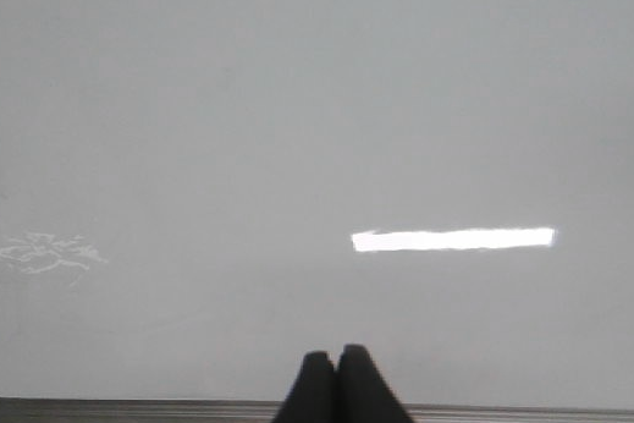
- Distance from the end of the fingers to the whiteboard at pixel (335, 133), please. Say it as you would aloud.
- Two hundred fifty-nine millimetres.
